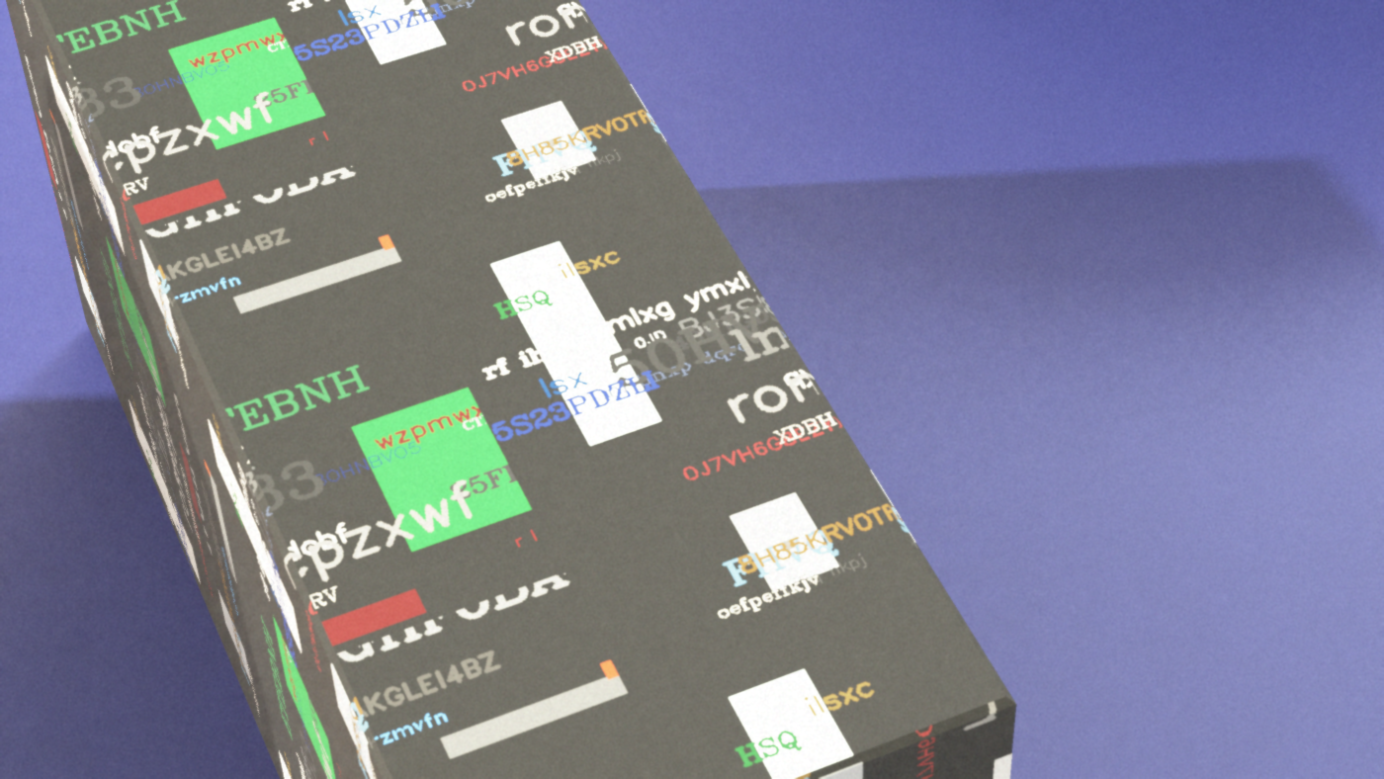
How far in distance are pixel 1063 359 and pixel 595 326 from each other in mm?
130

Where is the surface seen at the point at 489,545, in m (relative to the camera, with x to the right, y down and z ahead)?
(-0.021, 0.016, 0.332)

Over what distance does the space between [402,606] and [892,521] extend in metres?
0.052

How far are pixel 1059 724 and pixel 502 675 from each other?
12.3cm

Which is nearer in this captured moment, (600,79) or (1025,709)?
(600,79)

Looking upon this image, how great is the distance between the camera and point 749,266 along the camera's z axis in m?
0.478

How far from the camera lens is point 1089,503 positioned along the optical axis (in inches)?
17.57

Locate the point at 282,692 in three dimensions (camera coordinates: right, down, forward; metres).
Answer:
(-0.049, 0.036, 0.378)

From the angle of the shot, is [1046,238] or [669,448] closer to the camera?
[669,448]

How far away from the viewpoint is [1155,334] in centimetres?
46.7

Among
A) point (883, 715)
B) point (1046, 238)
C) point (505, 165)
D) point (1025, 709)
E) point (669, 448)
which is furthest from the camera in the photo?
point (1046, 238)

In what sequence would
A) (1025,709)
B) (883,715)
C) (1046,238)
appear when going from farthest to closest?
(1046,238), (1025,709), (883,715)

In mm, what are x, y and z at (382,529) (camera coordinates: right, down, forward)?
(-33, 15, 333)

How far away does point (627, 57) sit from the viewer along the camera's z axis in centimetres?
50.9

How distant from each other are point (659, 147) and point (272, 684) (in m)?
0.082

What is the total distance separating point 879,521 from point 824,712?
25 millimetres

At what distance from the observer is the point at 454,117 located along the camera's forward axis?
374mm

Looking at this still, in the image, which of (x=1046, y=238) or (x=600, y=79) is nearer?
(x=600, y=79)

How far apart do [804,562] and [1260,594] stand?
0.126 m

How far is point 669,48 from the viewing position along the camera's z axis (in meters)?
0.510

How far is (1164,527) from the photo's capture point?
44.3cm

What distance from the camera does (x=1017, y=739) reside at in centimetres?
42.0

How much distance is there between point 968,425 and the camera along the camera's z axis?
456 mm
